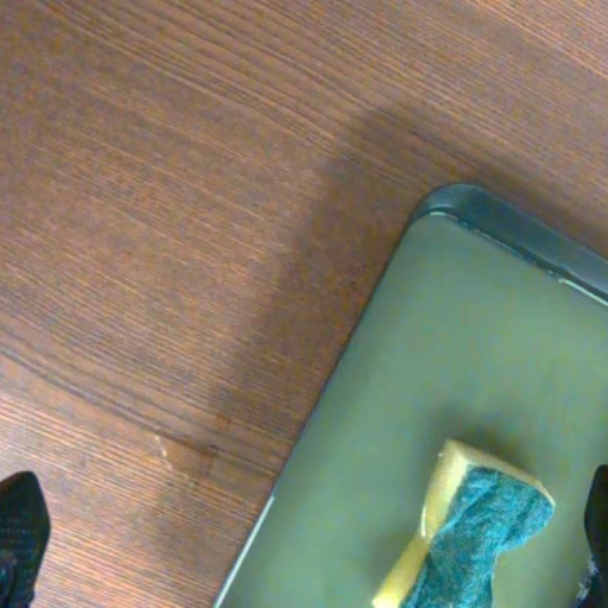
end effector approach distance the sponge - 11.8 centimetres
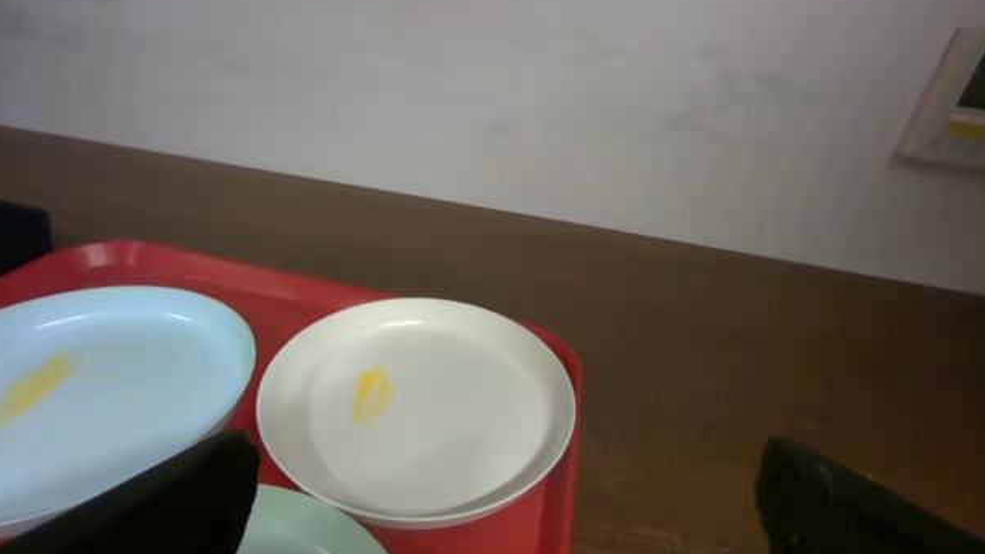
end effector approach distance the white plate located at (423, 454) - 15.6 centimetres
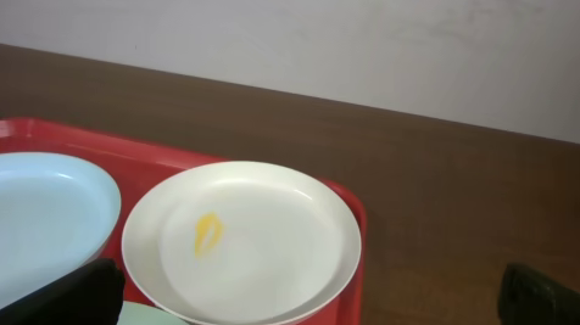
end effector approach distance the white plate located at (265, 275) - 16.1 centimetres
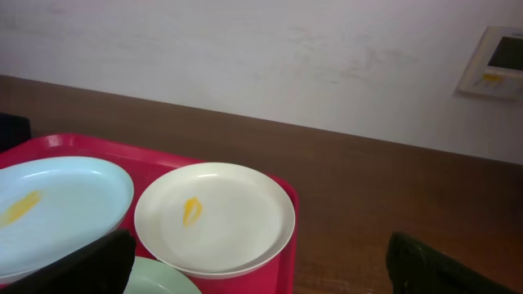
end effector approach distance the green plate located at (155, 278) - 9.7 centimetres
